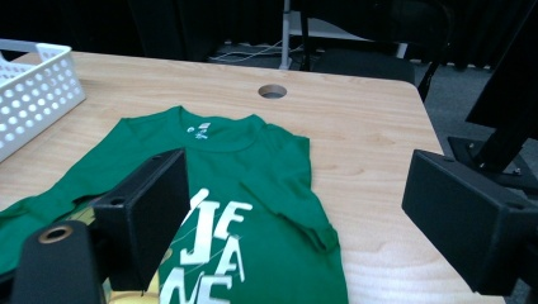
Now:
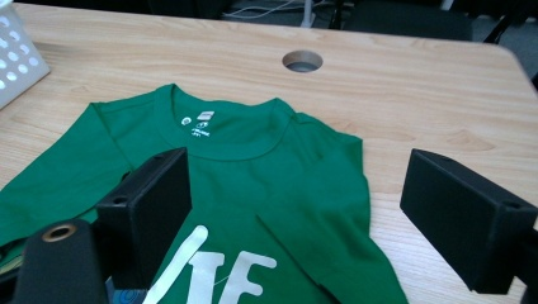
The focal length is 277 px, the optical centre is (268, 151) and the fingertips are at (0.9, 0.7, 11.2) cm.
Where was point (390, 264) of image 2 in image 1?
[320, 201]
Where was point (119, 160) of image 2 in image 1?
[146, 153]
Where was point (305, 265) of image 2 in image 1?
[269, 206]
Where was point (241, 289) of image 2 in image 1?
[230, 218]
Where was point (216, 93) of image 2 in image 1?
[211, 112]
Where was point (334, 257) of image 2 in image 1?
[287, 200]
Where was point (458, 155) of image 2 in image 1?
[372, 148]
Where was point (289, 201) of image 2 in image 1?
[261, 173]
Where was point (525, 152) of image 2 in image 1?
[413, 145]
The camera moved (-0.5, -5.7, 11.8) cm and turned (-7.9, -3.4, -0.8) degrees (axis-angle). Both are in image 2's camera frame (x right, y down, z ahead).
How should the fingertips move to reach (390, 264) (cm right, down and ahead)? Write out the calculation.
In image 1: (320, 201)
Lens distortion: small
Corrected for the turn = (320, 201) rotated by (7.9, 3.4, 0.8) degrees = (336, 163)
Shift in y = 163 - 264 = -101 px
Pixels from centre = 163 - 151 = 12 px
Depth = (focal length × move down - pixels from centre × move ahead) / shift = (277 × (-5.7) - 12 × 11.8) / (-101) = (-1578.9 - 141.6) / (-101) = -1720.5 / (-101) = 17.0 cm
Right of the camera = (x - centre x) × depth / focal length = (390 - 268) × 17.0 / 277 = 7.5 cm
Down from the camera = (y - centre y) × depth / focal length = (264 - 151) × 17.0 / 277 = 6.9 cm
From the fingertips = (right, down, depth) - fingertips = (7.5, 6.9, 17.0) - (0.9, 0.7, 11.2) = (6.6, 6.2, 5.8) cm
Is that point where the fingertips would close? no
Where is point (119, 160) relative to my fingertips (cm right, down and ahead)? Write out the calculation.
In image 1: (146, 153)
Lens distortion: small
Corrected for the turn = (146, 153) rotated by (7.9, 3.4, 0.8) degrees = (164, 113)
Shift in y = 113 - 160 = -47 px
Pixels from centre = 113 - 151 = -38 px
Depth = (focal length × move down - pixels from centre × move ahead) / shift = (277 × (-5.7) - (-38) × 11.8) / (-47) = (-1578.9 - (-448.4)) / (-47) = -1130.5 / (-47) = 24.1 cm
Right of the camera = (x - centre x) × depth / focal length = (119 - 268) × 24.1 / 277 = -13.0 cm
Down from the camera = (y - centre y) × depth / focal length = (160 - 151) × 24.1 / 277 = 0.8 cm
From the fingertips = (right, down, depth) - fingertips = (-13.0, 0.8, 24.1) - (0.9, 0.7, 11.2) = (-13.9, 0.1, 12.9) cm
Is that point where the fingertips would close? no
